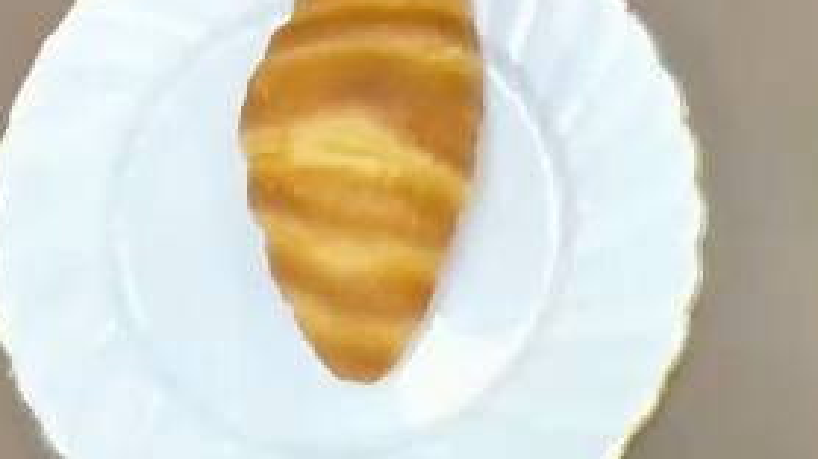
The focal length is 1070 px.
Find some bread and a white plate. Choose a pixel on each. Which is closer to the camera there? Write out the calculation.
Bread: at (363, 104), depth ≈ 27.8 cm
White plate: at (169, 372), depth ≈ 32.7 cm
Comparison: 27.8 < 32.7
Closer: bread
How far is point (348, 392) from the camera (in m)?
0.317
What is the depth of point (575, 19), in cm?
30.8
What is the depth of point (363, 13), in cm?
28.5
